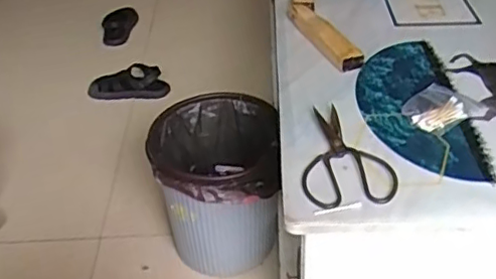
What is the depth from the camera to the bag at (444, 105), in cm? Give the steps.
Opposite edges: (401, 111), (487, 107)
Actual size parallel to the image plane ≈ 12.6 cm
Size in the image = √((487 - 401)² + (111 - 107)²) = 86 px
Focal length ≈ 600 px
Distance from the camera = focal length × actual size / size in the image = 600 × 12.6 / 86 = 87.9 cm
